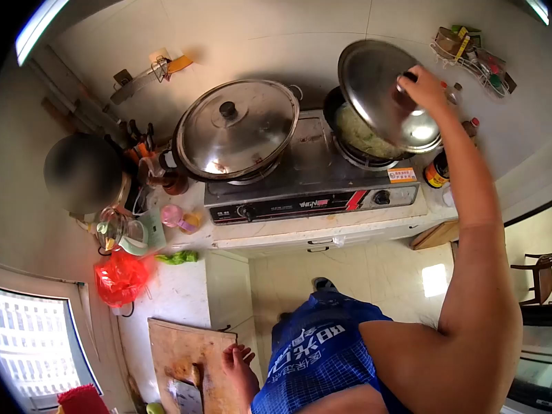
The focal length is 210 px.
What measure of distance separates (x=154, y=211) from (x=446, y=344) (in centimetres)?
96.7

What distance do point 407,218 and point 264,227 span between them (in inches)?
20.28

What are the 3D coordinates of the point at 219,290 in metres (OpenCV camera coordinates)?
(-0.268, 0.382, 0.919)

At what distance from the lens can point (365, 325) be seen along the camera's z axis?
274mm

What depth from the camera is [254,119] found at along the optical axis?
531 mm

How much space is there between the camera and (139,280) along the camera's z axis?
0.712 m

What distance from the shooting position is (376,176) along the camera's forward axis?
603mm

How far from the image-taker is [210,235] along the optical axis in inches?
29.90

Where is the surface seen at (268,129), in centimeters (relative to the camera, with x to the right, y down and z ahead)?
(-2.2, -20.3, 53.3)

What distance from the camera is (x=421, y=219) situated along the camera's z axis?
2.187 feet

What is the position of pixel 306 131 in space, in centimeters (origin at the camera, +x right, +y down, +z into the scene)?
(10.3, -26.3, 70.6)

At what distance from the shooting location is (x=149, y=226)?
0.784m

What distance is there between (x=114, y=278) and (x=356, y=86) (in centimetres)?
98.1

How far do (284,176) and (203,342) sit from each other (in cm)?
63.9

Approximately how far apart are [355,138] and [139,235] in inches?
33.04

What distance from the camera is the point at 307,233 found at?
0.708 meters

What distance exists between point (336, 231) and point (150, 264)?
735 mm

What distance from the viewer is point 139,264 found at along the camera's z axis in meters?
0.713
